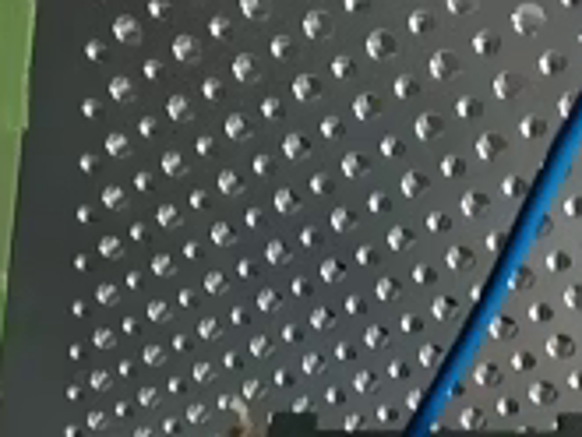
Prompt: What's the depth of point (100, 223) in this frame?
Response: 38.4cm

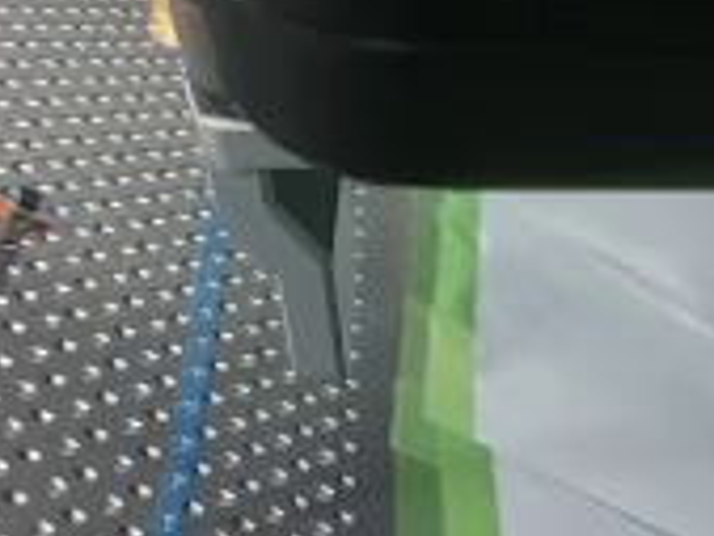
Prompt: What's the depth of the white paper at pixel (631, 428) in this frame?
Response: 66.2cm

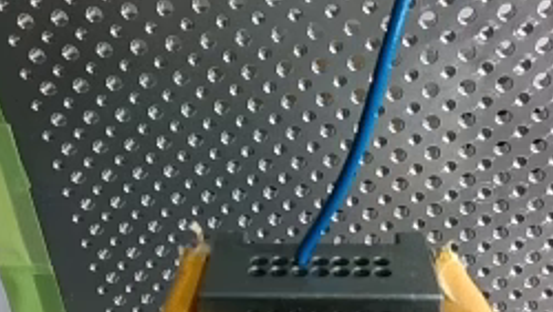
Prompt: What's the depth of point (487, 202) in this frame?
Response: 40.1cm

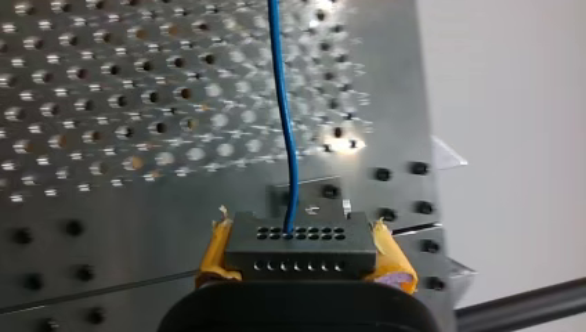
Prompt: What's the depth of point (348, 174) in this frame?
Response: 30.0cm

